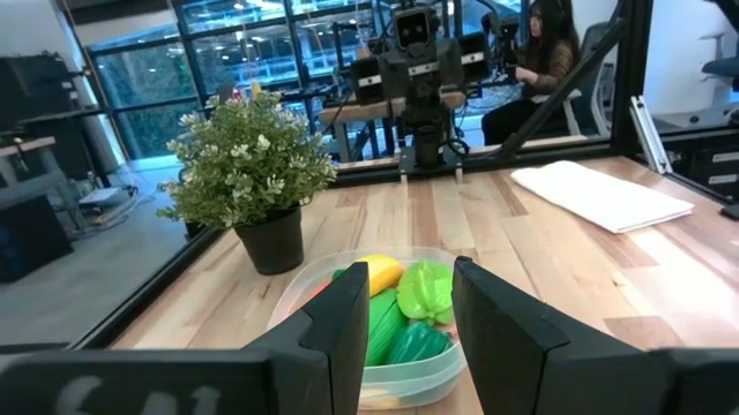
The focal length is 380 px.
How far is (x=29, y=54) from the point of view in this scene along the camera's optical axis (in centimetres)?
345.5

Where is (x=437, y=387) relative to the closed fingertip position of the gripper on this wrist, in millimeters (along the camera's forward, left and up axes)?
(146, -34, -102)

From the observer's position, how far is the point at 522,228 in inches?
19.49

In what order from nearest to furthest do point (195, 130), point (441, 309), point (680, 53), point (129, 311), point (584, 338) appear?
point (584, 338)
point (441, 309)
point (195, 130)
point (129, 311)
point (680, 53)

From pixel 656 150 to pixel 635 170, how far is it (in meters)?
0.047

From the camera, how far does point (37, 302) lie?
2.468m

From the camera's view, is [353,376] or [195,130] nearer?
[353,376]

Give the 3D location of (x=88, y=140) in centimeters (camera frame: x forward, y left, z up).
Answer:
(395.9, 304.8, 76.5)

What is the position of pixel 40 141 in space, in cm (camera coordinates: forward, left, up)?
(342.0, 307.1, 65.0)

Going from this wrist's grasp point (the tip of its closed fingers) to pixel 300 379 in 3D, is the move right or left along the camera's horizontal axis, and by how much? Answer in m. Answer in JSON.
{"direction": "left", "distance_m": 0.019}

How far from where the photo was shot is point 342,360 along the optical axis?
6.6 centimetres

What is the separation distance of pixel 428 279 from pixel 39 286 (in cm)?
345.9

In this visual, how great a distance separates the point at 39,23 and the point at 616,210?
5066 millimetres

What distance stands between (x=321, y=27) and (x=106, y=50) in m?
2.259

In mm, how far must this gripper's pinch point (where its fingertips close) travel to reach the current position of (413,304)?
198

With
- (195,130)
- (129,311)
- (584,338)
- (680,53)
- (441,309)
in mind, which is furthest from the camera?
(680,53)

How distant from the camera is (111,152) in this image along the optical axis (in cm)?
414.5

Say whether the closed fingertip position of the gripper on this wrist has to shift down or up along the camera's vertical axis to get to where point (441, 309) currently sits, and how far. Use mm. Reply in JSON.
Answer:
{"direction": "down", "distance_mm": 57}

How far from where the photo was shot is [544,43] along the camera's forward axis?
6.912ft

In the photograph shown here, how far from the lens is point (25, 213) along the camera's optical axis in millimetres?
2948

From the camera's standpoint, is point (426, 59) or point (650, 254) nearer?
point (650, 254)

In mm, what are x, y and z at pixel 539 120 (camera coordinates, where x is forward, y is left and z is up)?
(725, -324, 177)

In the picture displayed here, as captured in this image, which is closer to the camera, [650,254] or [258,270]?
[650,254]

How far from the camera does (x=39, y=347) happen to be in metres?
1.996

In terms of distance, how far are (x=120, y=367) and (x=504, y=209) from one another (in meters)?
0.570

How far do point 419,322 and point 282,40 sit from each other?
3932mm

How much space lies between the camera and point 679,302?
1.079 ft
